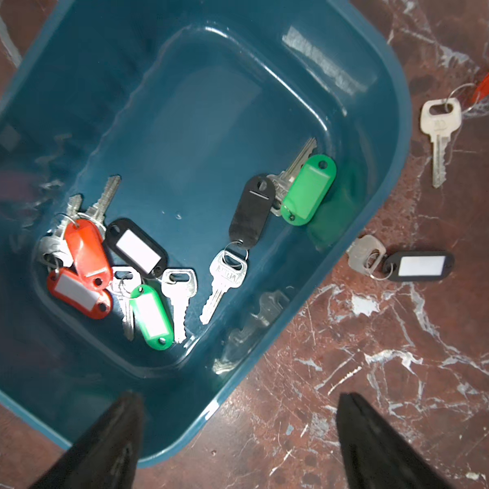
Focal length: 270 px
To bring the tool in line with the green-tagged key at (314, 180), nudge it right.
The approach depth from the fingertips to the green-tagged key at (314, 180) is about 11.9 cm.
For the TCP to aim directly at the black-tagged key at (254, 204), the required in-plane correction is 0.9 cm right and 2.8 cm up.
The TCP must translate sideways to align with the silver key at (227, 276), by 0.9 cm left.
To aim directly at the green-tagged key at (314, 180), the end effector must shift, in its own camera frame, up.
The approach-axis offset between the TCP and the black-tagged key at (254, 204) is 11.6 cm.
